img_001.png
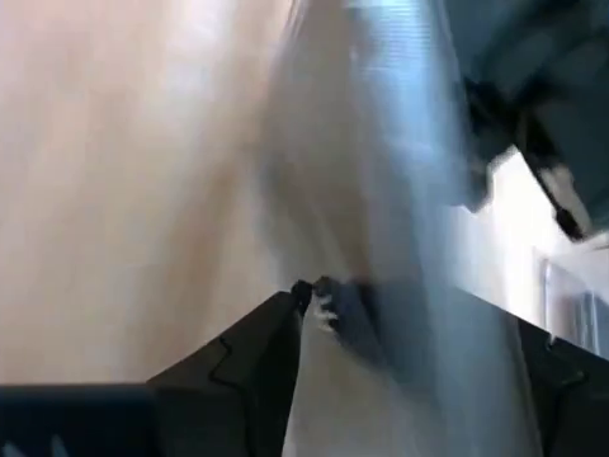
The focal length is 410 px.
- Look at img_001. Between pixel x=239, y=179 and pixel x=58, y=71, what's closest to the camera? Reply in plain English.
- Weighing pixel x=239, y=179 against pixel x=58, y=71 for camera distance, the nearer is pixel x=58, y=71.
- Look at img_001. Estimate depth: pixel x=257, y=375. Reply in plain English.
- The estimated depth of pixel x=257, y=375 from the camera is 66 mm.
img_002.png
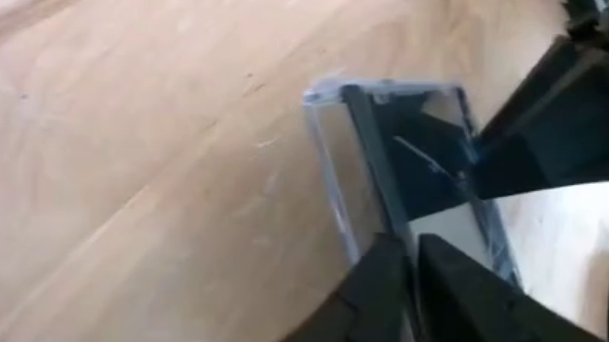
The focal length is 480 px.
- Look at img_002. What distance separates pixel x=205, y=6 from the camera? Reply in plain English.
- The range from the camera to pixel x=205, y=6 is 157 mm.
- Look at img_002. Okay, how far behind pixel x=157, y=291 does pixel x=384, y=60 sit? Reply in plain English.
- Depth-wise, pixel x=384, y=60 exceeds pixel x=157, y=291 by 75 mm.
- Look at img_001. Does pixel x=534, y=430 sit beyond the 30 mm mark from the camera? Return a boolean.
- true
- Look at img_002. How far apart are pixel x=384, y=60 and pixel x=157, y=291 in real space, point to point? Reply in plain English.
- In the real scene, pixel x=384, y=60 and pixel x=157, y=291 are separated by 131 mm, point to point.
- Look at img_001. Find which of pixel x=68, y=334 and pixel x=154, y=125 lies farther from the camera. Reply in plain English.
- Between pixel x=68, y=334 and pixel x=154, y=125, the greater distance from the camera belongs to pixel x=154, y=125.
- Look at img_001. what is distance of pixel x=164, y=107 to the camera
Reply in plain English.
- Pixel x=164, y=107 appears at a camera distance of 160 mm.
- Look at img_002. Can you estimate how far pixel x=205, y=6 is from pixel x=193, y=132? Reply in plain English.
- A string stretched from pixel x=193, y=132 to pixel x=205, y=6 would measure 42 mm.
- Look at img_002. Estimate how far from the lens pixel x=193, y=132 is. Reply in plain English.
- The depth of pixel x=193, y=132 is 146 mm.
